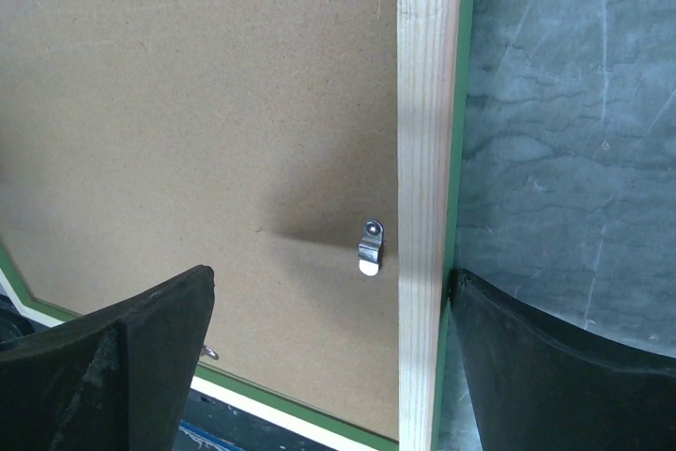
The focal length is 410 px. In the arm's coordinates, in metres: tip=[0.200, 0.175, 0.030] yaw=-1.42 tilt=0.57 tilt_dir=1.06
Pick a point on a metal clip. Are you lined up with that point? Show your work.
Metal clip: pixel (369, 248)
Spot straight below the gripper: (348, 253)
Offset right in the picture ~ 0.009 m
Offset up in the picture ~ 0.005 m
Picture right, in the arm's axes = (cos(yaw), sin(yaw)) = (cos(-1.42), sin(-1.42)) = (0.150, -0.989)
Picture up, in the arm's axes = (-sin(yaw), cos(yaw)) = (0.989, 0.150)
Move = offset right * picture right + offset up * picture up = 0.009 * (0.150, -0.989) + 0.005 * (0.989, 0.150) = (0.006, -0.008) m
Goal = tip + move = (0.200, 0.175) + (0.006, -0.008) = (0.206, 0.167) m
Distance to move = sqrt(0.006**2 + (-0.008)**2) = 0.010 m
Lined up (within 0.02 m)? 0.010 < 0.02, so yes
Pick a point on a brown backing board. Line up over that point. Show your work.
Brown backing board: pixel (173, 127)
Spot straight below the gripper: (348, 253)
Offset right in the picture ~ -0.080 m
Offset up in the picture ~ 0.040 m
Picture right, in the arm's axes = (cos(yaw), sin(yaw)) = (cos(-1.42), sin(-1.42)) = (0.150, -0.989)
Picture up, in the arm's axes = (-sin(yaw), cos(yaw)) = (0.989, 0.150)
Move = offset right * picture right + offset up * picture up = -0.080 * (0.150, -0.989) + 0.040 * (0.989, 0.150) = (0.028, 0.085) m
Goal = tip + move = (0.200, 0.175) + (0.028, 0.085) = (0.228, 0.260) m
Distance to move = sqrt(0.028**2 + 0.085**2) = 0.089 m
Lined up to begin with (within 0.02 m)? 0.089 >= 0.02, so no
